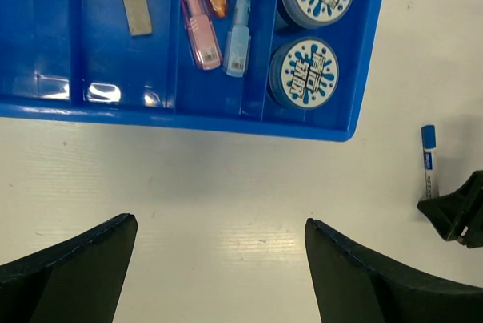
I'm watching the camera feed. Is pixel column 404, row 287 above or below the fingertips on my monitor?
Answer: below
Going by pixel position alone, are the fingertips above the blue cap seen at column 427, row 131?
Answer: nope
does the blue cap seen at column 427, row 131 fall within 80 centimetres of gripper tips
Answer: yep
